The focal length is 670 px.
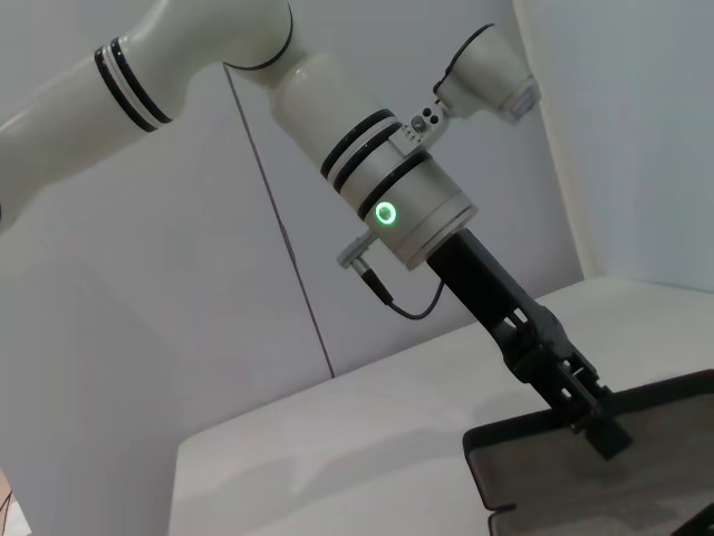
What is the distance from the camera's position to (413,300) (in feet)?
2.88

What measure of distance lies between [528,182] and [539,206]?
0.04 m

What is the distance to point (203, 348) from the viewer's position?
0.81 m

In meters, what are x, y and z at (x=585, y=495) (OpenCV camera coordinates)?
(0.138, 0.141, 0.425)

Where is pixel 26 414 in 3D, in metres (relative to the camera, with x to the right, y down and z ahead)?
(-0.375, 0.161, 0.756)

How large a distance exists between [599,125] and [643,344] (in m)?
0.28

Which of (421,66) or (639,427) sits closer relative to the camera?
(639,427)

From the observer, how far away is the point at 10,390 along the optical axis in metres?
0.75

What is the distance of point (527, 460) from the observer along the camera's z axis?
42.2 centimetres

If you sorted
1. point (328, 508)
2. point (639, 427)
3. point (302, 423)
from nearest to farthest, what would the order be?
point (639, 427) → point (328, 508) → point (302, 423)

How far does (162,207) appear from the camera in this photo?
769mm

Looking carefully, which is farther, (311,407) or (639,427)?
(311,407)

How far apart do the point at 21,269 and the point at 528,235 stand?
619mm

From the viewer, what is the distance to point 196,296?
797mm

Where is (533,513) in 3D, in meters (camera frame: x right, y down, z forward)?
(0.108, 0.155, 0.435)

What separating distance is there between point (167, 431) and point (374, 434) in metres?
0.29

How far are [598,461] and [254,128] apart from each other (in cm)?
53.5

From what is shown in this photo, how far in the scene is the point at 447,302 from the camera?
89.5 centimetres

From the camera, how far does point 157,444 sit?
80.3 cm

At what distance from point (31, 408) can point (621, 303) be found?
68.4cm

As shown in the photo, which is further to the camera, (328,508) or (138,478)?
(138,478)

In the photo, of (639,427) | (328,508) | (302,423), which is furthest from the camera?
(302,423)

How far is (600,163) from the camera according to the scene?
834mm
